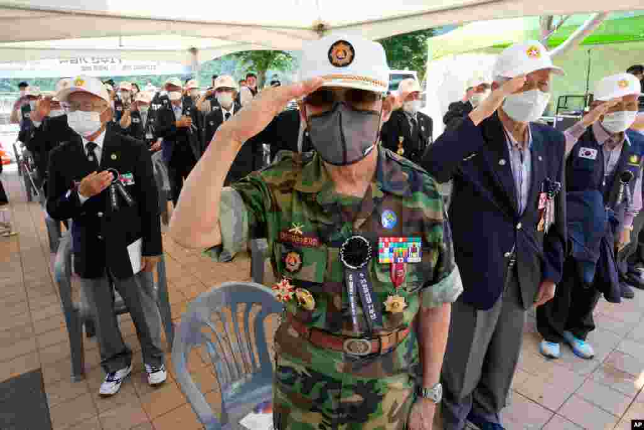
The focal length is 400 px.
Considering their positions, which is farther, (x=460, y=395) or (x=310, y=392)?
(x=460, y=395)

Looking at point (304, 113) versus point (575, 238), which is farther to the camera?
point (575, 238)

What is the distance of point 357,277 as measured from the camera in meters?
1.22

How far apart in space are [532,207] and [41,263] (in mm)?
5702

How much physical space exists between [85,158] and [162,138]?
400cm

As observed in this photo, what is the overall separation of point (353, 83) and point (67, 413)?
292 cm

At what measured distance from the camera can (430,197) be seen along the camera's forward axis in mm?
1289

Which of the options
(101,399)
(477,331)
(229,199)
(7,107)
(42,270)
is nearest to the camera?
(229,199)

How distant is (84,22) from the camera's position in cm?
385

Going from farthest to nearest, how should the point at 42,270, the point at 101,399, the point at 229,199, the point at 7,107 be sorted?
the point at 7,107
the point at 42,270
the point at 101,399
the point at 229,199

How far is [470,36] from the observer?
9.58 metres

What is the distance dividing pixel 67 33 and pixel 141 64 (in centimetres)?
1243

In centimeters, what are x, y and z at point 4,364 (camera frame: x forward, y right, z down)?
(317, -254, 120)

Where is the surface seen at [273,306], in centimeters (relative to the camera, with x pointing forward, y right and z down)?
(184, -22, 43)

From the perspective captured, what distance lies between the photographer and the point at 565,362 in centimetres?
313

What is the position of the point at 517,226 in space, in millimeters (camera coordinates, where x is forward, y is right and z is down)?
(2041, 1004, 58)

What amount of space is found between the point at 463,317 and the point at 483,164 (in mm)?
854

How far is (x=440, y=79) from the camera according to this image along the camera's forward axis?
11.7m

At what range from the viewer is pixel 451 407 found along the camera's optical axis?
237 cm

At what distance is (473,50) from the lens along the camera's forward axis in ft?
36.2

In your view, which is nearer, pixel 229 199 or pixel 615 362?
pixel 229 199

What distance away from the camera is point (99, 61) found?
14055mm

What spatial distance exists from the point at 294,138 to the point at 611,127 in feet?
8.99
